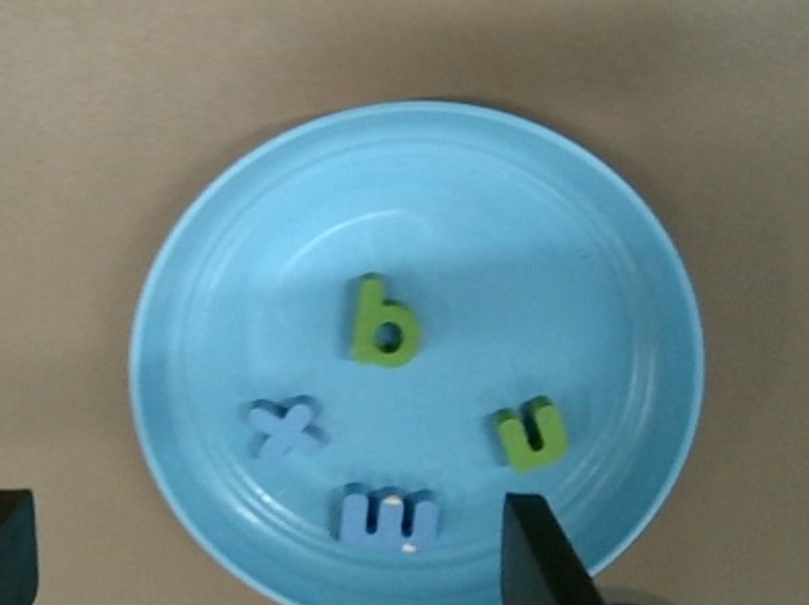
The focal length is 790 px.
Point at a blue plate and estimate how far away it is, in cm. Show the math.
Position in the image: (475, 210)
Edges: (161, 492), (669, 238)
Span in pixels = sqrt((669 - 161)^2 + (492 - 238)^2) = 568 px
Real span ≈ 19.9 cm
Depth = focal length * real span / span in pixels = 790 * 19.9 / 568 = 27.7 cm
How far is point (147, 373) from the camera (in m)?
0.284
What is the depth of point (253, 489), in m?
0.309
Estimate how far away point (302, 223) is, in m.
0.287
